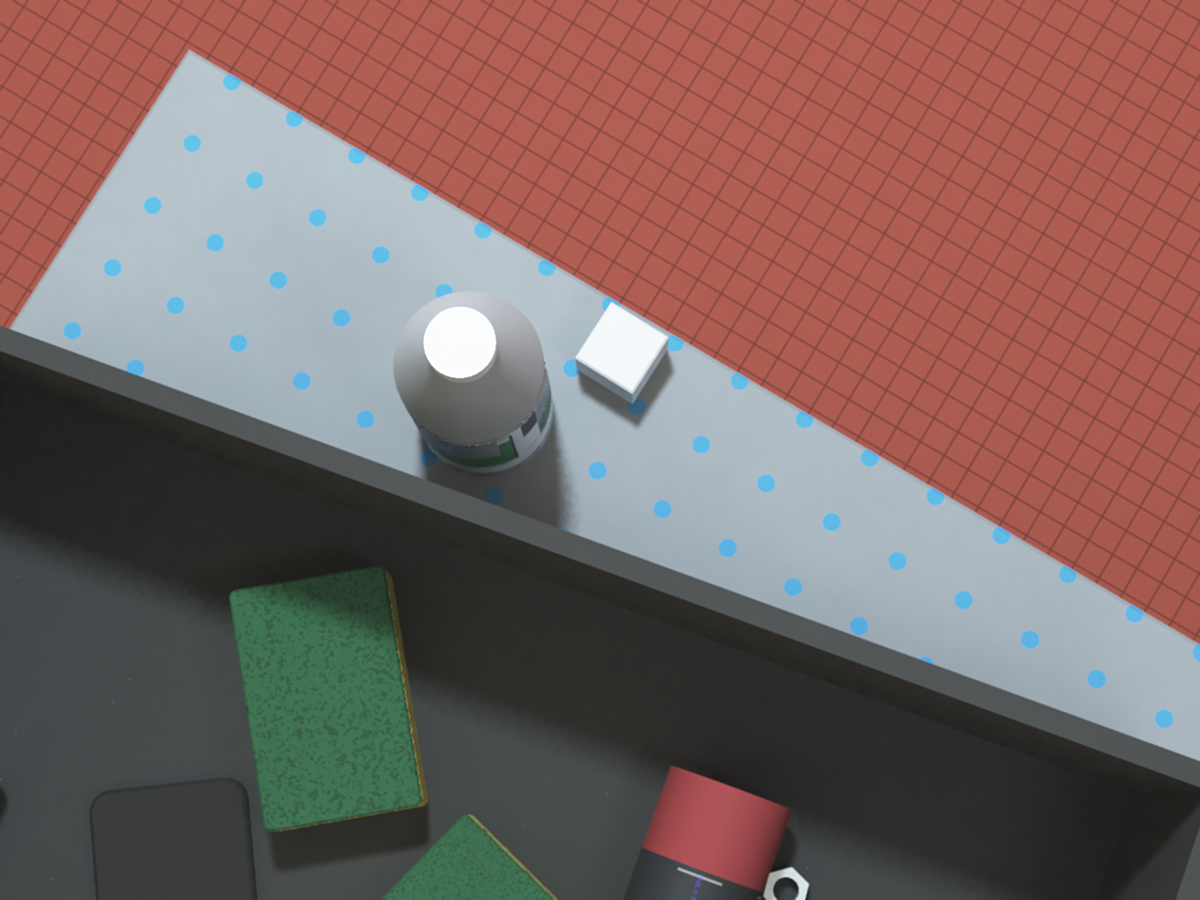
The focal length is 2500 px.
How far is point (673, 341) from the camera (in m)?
1.23
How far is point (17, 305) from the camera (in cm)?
218.7
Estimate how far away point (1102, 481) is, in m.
2.15
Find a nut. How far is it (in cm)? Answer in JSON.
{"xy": [785, 873], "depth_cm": 118.2}
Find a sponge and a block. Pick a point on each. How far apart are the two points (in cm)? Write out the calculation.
Sponge: pixel (328, 698), depth ≈ 116.8 cm
Block: pixel (621, 353), depth ≈ 119.9 cm
Offset in the image plane ≈ 21.2 cm
Depth offset = 119.9 − 116.8 = 3.1 cm
Distance = √(offset in the image plane² + depth offset²) = √(21.2² + 3.1²) = 21.4 cm
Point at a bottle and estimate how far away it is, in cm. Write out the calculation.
Pixel: (475, 382)
Edge pixels: (402, 401), (545, 368)
Apparent size = √((545 − 402)² + (401 − 368)²) = 147 px
True size ≈ 6.4 cm
Distance = focal length × true size ÷ apparent size = 2500 × 6.4 ÷ 147 = 108.8 cm
